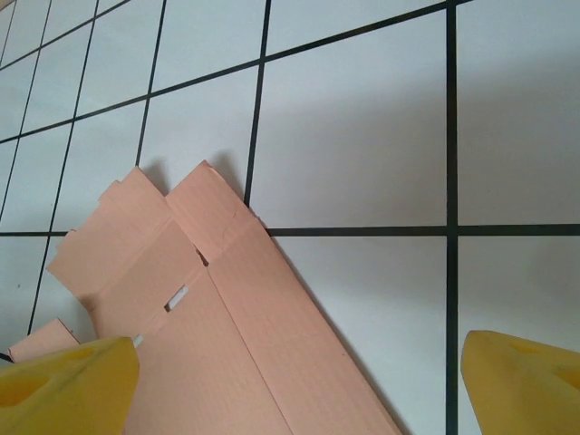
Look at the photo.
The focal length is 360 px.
Query: Which is farther out, the spot at (512, 215) or the spot at (278, 410)?
Result: Of the spot at (512, 215) and the spot at (278, 410), the one sitting further away is the spot at (278, 410).
Query: The spot at (403, 269) to the spot at (313, 217), how far?
Result: A straight line from the spot at (403, 269) to the spot at (313, 217) would be 0.048 metres long.
Query: How far from the camera would you say the spot at (449, 111) is?
Result: The spot at (449, 111) is at a depth of 0.145 metres.
